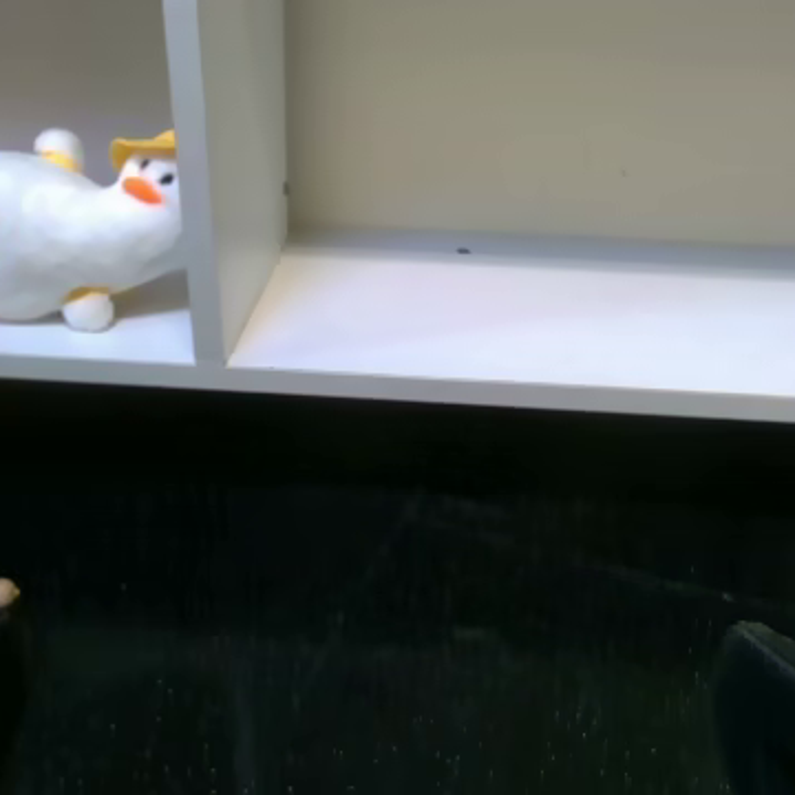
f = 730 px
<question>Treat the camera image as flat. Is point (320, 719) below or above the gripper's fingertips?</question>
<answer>below</answer>
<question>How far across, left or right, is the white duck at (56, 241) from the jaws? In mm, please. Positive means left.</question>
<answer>140</answer>
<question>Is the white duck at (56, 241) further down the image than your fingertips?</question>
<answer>no</answer>
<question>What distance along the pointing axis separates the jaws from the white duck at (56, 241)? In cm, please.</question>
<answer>23.2</answer>
